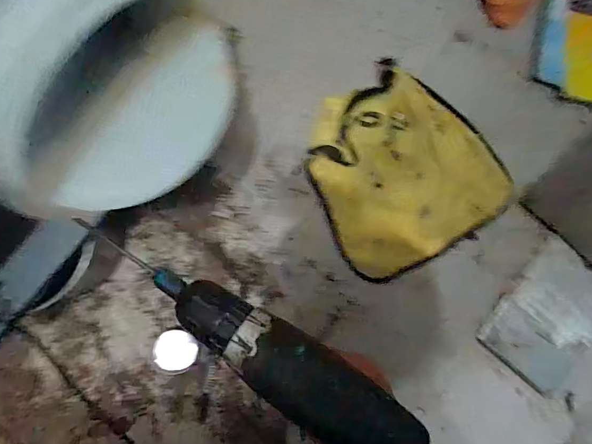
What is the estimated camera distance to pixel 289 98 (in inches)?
22.21

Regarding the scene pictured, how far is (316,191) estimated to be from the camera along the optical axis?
552 millimetres

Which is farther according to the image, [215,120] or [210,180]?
[210,180]

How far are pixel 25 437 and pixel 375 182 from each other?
545mm

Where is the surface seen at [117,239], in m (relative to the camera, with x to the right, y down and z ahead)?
(-0.230, 0.022, 0.505)

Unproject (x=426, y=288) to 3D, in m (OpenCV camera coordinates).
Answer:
(0.185, 0.094, 0.555)

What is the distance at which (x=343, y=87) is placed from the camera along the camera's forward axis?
0.563 meters

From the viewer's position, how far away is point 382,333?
0.559m

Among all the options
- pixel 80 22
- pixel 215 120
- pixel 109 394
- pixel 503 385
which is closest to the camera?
pixel 80 22

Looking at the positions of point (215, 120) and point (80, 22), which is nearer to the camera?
point (80, 22)

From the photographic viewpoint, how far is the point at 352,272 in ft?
1.762

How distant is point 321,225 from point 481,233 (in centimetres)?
25.1

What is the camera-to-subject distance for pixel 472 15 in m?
0.604

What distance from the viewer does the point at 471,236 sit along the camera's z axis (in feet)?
1.910

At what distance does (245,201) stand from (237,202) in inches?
0.41

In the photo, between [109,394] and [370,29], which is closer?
[109,394]

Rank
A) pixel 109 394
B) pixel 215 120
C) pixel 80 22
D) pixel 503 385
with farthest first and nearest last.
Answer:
pixel 503 385
pixel 109 394
pixel 215 120
pixel 80 22

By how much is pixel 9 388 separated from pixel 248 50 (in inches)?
21.00

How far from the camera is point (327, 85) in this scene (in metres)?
0.566

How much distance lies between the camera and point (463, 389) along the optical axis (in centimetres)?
54.4

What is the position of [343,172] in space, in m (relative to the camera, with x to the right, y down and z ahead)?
(0.066, -0.069, 0.546)

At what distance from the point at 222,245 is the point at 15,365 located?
0.289 m

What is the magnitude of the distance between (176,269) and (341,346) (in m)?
0.250
